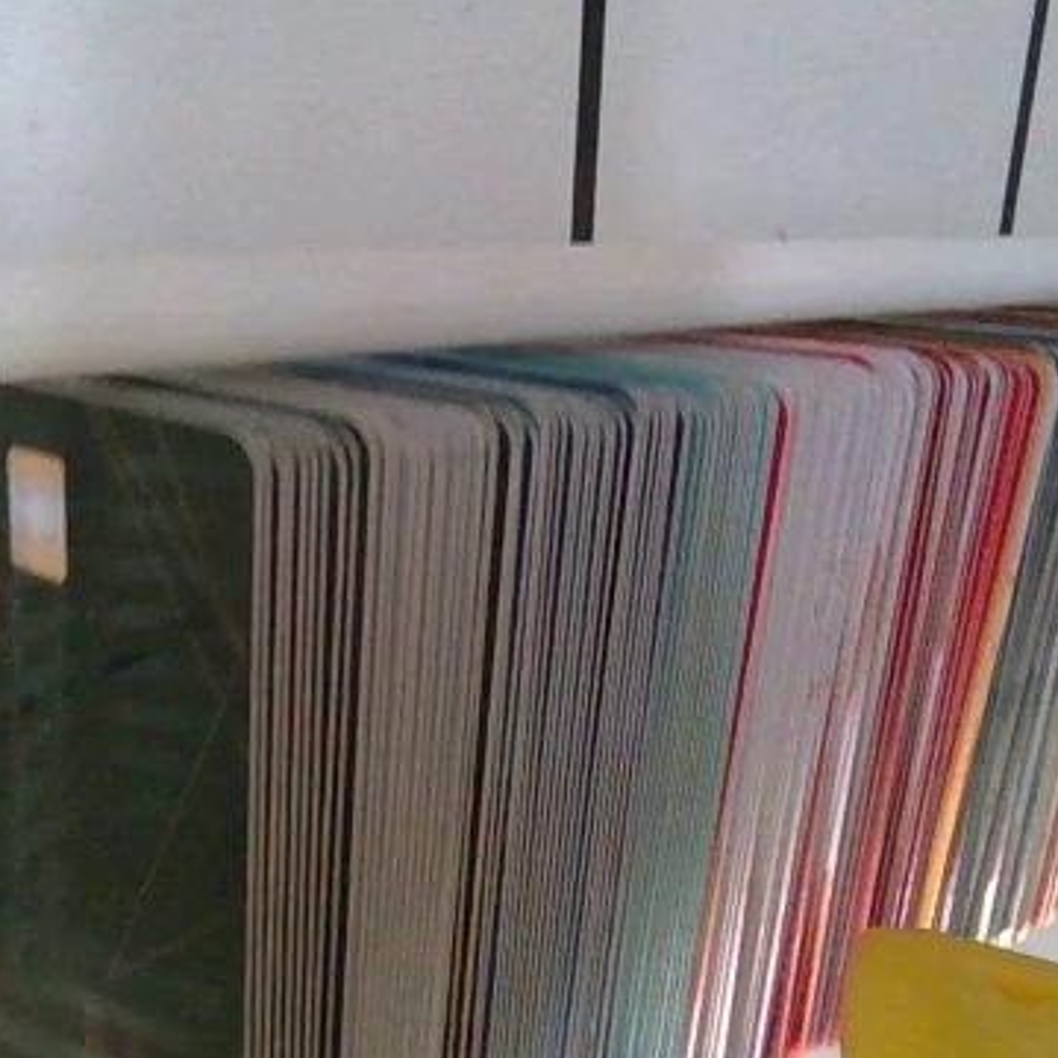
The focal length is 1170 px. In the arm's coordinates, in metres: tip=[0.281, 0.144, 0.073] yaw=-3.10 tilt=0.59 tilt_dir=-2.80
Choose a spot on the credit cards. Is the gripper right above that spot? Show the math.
Credit cards: at (606, 730)
Spot straight below the gripper: (358, 961)
Gap right in the image ≈ 0.027 m
Gap up in the image ≈ 0.014 m
Image right, in the arm's axes = (cos(yaw), sin(yaw)) = (cos(-3.10), sin(-3.10)) = (-0.999, -0.042)
Image up, in the arm's axes = (-sin(yaw), cos(yaw)) = (0.042, -0.999)
Move = gap right × image right + gap up × image up = 0.027 × (-0.999, -0.042) + 0.014 × (0.042, -0.999) = (-0.026, -0.015) m
Goal = tip + move = (0.281, 0.144) + (-0.026, -0.015) = (0.255, 0.129) m
Distance to move = √((-0.026)² + (-0.015)²) = 0.030 m
Lined up (within 0.02 m)? 0.030 ≥ 0.02, so no
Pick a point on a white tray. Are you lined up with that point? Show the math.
White tray: at (307, 315)
Spot straight below the gripper: (358, 961)
Gap right in the image ≈ 0.005 m (measured parallel to the ground, though from here the point appears left of the landing spot)
Gap up in the image ≈ 0.052 m
Image right, in the arm's axes = (cos(yaw), sin(yaw)) = (cos(-3.10), sin(-3.10)) = (-0.999, -0.042)
Image up, in the arm's axes = (-sin(yaw), cos(yaw)) = (0.042, -0.999)
Move = gap right × image right + gap up × image up = 0.005 × (-0.999, -0.042) + 0.052 × (0.042, -0.999) = (-0.003, -0.052) m
Goal = tip + move = (0.281, 0.144) + (-0.003, -0.052) = (0.278, 0.092) m
Distance to move = √((-0.003)² + (-0.052)²) = 0.052 m
Lined up (within 0.02 m)? 0.052 ≥ 0.02, so no
